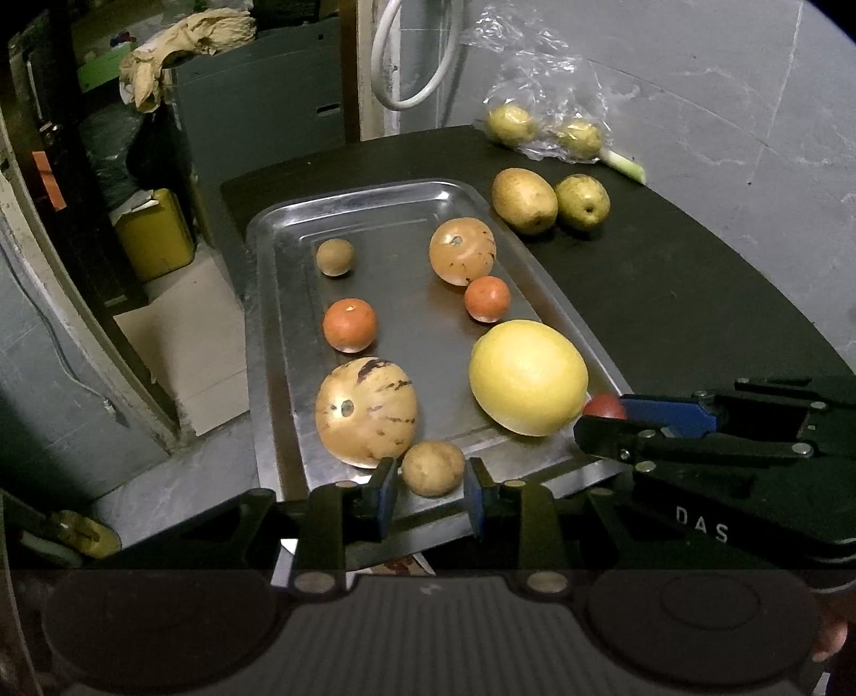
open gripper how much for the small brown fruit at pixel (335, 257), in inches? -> About 1.1 inches.
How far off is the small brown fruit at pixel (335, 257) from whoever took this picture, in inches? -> About 10.4 inches.
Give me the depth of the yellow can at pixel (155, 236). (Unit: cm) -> About 123.3 centimeters.
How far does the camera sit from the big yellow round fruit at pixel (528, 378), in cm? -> About 17.3 centimeters.
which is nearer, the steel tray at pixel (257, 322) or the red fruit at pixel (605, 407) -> The red fruit.
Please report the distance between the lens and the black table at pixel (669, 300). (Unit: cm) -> About 29.1 centimeters.
